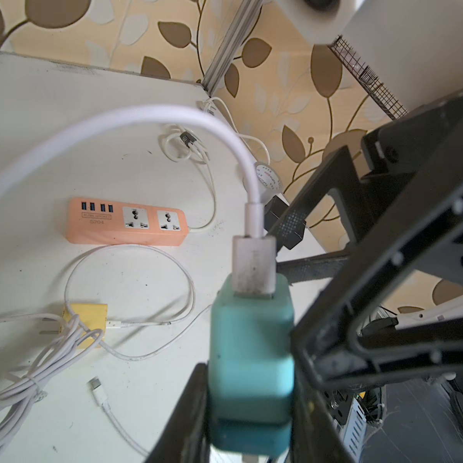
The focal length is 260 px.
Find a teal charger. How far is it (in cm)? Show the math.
Position in the image: (249, 365)
Opposite edges: (208, 365), (293, 365)
Span in pixels = 293 - 208 = 85 px
Actual span ~ 2.6 cm
Depth = focal length * actual span / span in pixels = 260 * 2.6 / 85 = 8.0 cm
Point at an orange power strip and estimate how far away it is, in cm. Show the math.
Position in the image: (103, 222)
Opposite edges: (126, 243), (129, 203)
Span in pixels = sqrt((129 - 126)**2 + (243 - 203)**2) = 40 px
Actual span ~ 5.4 cm
Depth = focal length * actual span / span in pixels = 260 * 5.4 / 40 = 35.1 cm
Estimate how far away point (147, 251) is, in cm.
38.8
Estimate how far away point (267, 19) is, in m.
0.694
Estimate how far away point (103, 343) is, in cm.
27.0
